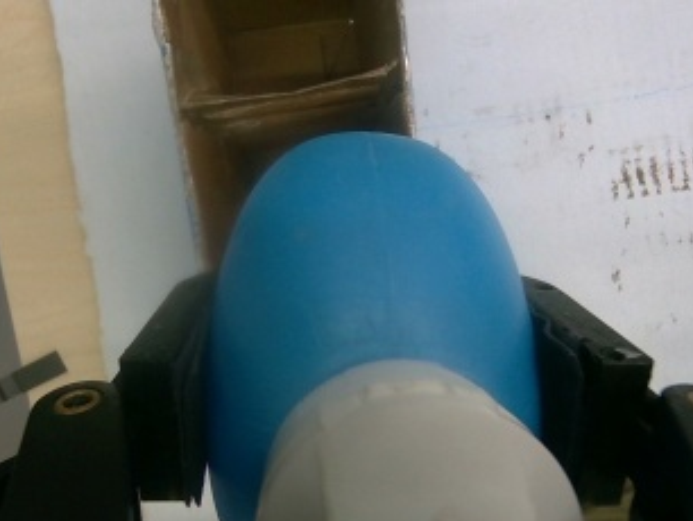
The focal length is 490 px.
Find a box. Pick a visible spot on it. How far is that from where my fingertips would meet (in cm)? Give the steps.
Where the fingertips would meet: pixel (357, 300), depth ≈ 11.2 cm
Box: pixel (286, 66), depth ≈ 36.6 cm
Forward = object depth - fingertip depth = 36.6 - 11.2 = 25.4 cm
Right of the fingertips ≈ -2.9 cm
Down from the fingertips ≈ -15.9 cm
Total distance = √(forward² + right² + down²) = √(25.4² + (-2.9)² + (-15.9)²) = 30.1 cm
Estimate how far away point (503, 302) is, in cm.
8.4
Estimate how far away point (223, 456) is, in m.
0.078
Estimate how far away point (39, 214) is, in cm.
39.6
